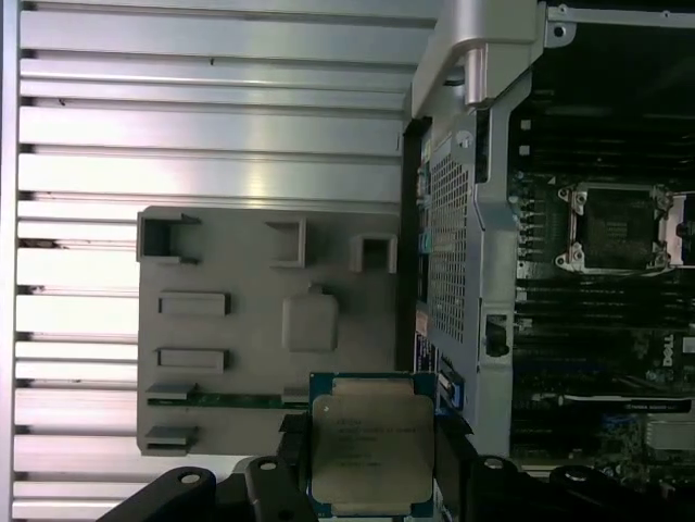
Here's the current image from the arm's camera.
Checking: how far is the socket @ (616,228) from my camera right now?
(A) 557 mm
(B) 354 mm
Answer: B
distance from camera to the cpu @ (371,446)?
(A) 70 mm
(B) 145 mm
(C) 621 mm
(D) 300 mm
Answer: B
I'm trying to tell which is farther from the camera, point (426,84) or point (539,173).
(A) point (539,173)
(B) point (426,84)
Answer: A
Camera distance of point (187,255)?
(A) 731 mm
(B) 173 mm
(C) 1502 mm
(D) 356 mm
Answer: D
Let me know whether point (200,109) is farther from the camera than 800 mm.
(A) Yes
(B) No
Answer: B
